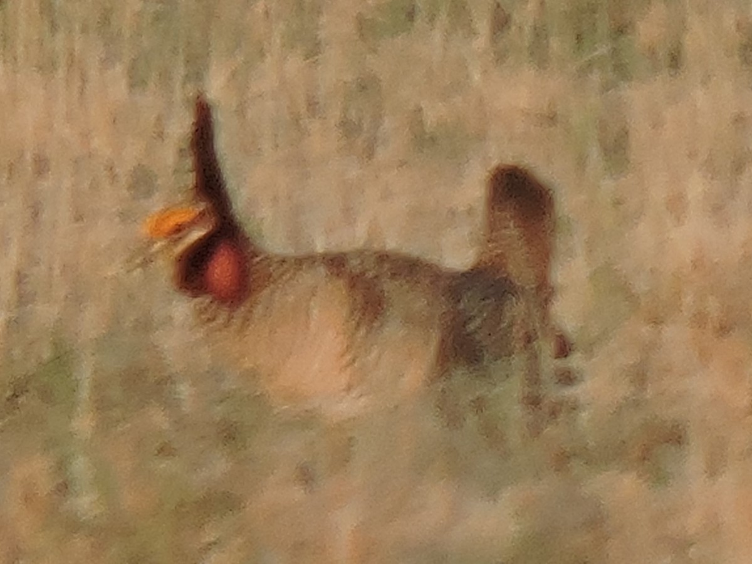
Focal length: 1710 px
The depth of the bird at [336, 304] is 4 ft.
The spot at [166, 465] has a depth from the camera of 4 ft.
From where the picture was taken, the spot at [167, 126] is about 4 ft away.
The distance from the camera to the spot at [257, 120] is 4 ft.
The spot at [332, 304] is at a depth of 4 ft.
